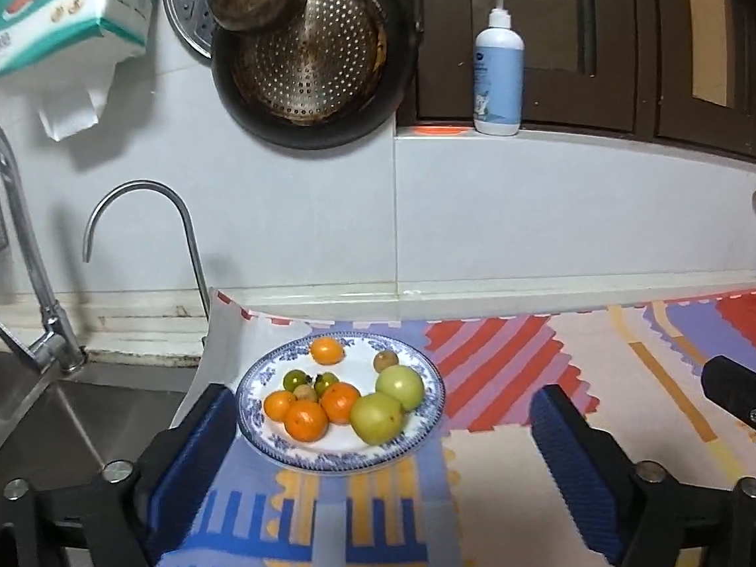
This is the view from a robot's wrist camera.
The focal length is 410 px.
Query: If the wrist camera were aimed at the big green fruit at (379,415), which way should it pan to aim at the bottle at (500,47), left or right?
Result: Right
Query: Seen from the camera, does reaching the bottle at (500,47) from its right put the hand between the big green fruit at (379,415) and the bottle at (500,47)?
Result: No
